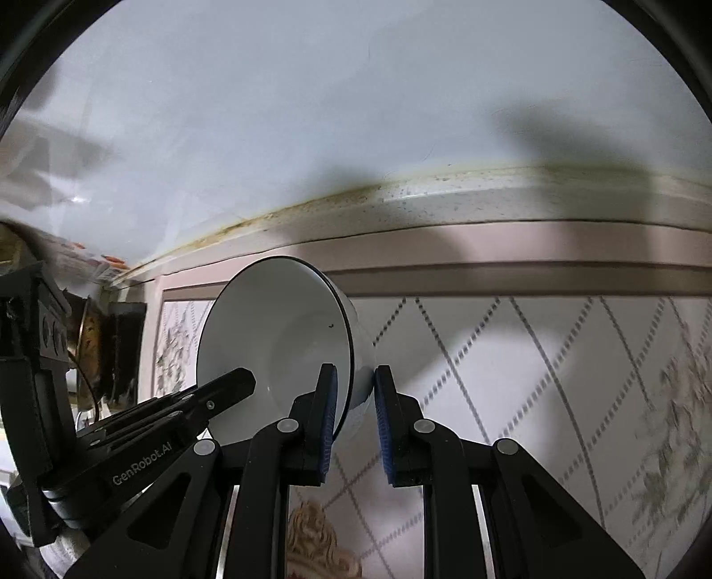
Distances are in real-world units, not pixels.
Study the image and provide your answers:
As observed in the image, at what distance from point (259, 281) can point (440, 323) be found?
4.64 inches

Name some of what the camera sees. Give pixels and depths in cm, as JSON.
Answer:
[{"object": "bowl", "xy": [275, 352], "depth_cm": 18.3}]

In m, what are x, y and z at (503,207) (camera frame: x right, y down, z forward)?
(0.095, -0.060, 0.151)

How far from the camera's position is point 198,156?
14.0 centimetres

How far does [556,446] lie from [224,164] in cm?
28.0

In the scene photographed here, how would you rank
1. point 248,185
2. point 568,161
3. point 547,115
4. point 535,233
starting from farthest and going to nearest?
point 248,185 → point 535,233 → point 568,161 → point 547,115

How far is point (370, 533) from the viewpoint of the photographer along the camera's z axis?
160mm

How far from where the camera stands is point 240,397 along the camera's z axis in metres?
0.161

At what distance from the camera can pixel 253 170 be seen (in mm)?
160

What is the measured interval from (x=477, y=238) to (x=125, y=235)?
42.6cm

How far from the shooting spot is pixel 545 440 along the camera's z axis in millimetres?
123

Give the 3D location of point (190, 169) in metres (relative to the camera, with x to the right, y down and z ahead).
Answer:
(-0.118, -0.095, 0.155)

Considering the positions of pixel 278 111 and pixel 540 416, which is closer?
pixel 278 111

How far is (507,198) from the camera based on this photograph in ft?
0.462

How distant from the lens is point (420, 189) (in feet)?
0.521

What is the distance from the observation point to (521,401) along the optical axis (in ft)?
0.453

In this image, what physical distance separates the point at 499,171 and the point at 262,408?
21.4cm
